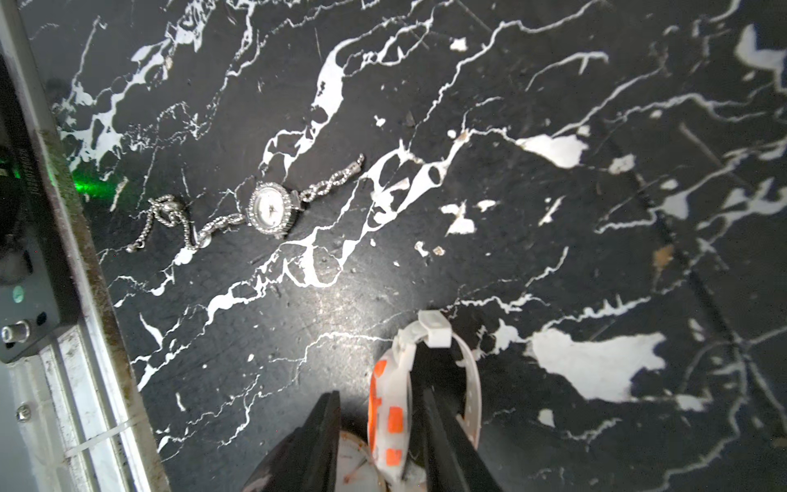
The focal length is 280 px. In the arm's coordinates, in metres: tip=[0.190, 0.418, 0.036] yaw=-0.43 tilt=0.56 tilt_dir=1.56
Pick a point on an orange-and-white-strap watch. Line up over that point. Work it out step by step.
Orange-and-white-strap watch: pixel (389, 427)
Going straight down, the gripper lands at: (397, 407)
Offset right in the picture: about -0.001 m
Offset up in the picture: about -0.002 m
Picture right, in the arm's axes = (cos(yaw), sin(yaw)) = (cos(-0.43), sin(-0.43)) = (0.909, -0.417)
Picture up, in the arm's axes = (-sin(yaw), cos(yaw)) = (0.417, 0.909)
Move = offset right * picture right + offset up * picture up = -0.001 * (0.909, -0.417) + (-0.002) * (0.417, 0.909) = (-0.002, -0.001) m
New position = tip + move = (0.190, 0.418) + (-0.002, -0.001) = (0.188, 0.417) m
Distance to move = sqrt((-0.002)^2 + (-0.001)^2) = 0.002 m
Lined up already (within 0.02 m)? 0.002 < 0.02, so yes
